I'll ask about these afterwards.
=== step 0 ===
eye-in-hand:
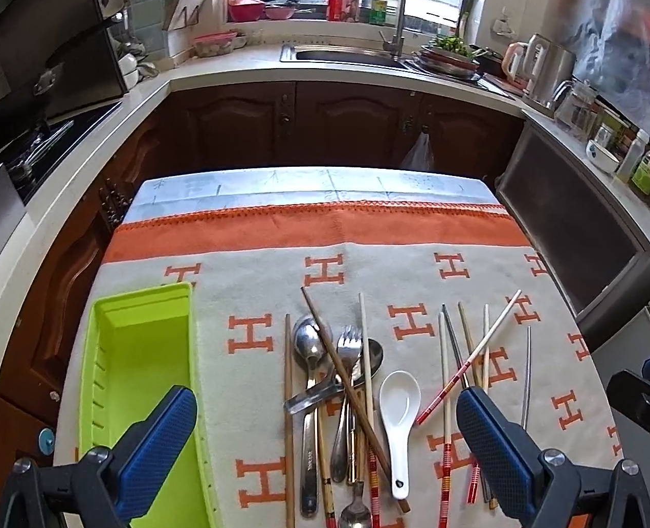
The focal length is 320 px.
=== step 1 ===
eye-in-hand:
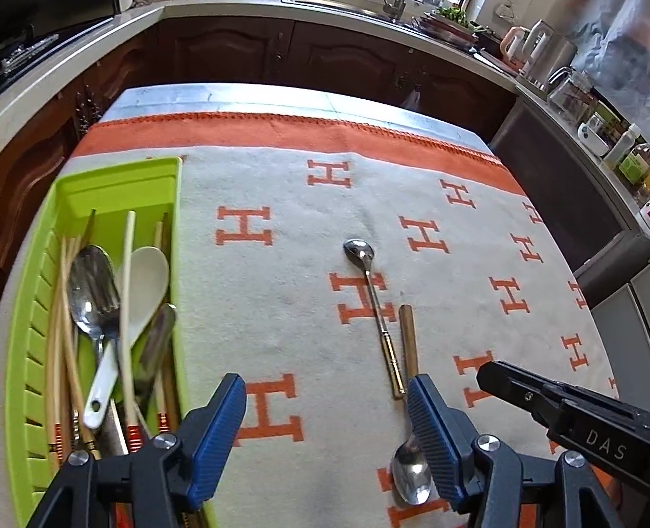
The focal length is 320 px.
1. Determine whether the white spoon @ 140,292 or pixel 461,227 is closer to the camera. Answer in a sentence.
The white spoon @ 140,292 is in front.
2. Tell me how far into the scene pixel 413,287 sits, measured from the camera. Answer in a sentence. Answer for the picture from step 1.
I'd say 25.8 centimetres.
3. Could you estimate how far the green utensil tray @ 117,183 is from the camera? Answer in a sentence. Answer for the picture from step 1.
I'd say 21.4 centimetres.
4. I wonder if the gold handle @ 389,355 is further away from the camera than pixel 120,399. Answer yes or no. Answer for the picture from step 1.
yes
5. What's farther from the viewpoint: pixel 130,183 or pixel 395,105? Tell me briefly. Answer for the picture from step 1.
Probably pixel 395,105.
